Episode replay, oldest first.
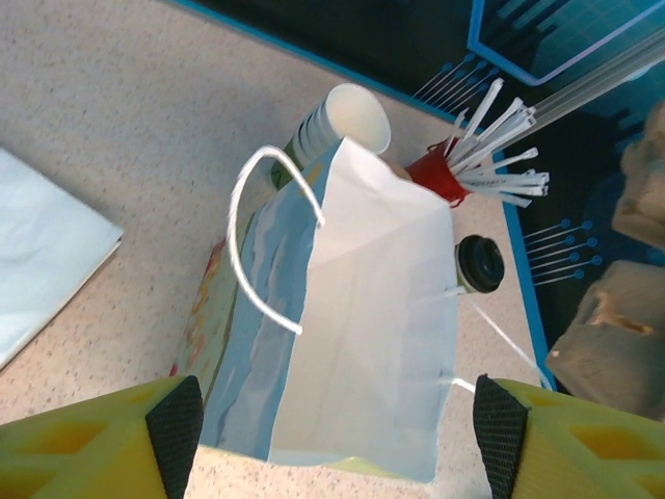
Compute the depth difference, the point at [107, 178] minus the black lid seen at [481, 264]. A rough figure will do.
-13cm.
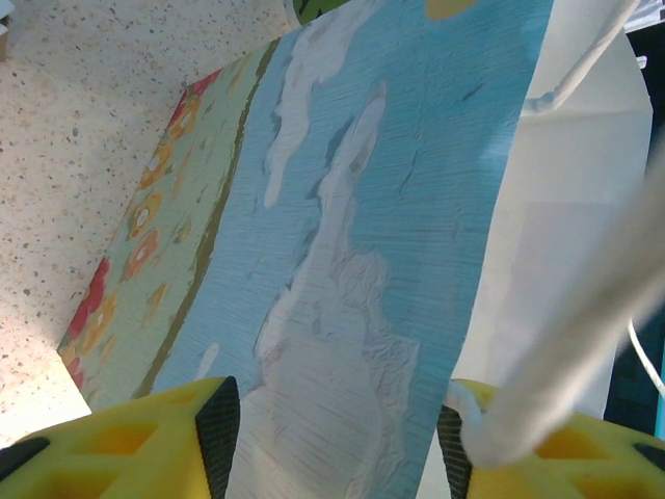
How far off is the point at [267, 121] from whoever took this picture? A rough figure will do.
17cm.
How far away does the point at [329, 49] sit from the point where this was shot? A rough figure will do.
16cm.
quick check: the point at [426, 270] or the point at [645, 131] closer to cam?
The point at [426, 270].
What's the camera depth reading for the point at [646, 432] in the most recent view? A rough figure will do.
62cm.
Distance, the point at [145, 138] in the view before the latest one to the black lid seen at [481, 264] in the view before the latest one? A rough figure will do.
48cm.
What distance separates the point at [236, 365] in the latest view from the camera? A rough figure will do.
13cm.
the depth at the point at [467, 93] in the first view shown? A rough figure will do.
85cm.
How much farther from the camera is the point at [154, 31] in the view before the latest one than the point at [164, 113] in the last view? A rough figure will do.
24cm.
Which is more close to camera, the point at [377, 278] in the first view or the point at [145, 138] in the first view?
The point at [377, 278] in the first view.
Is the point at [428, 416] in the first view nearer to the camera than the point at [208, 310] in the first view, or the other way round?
The point at [428, 416] in the first view.
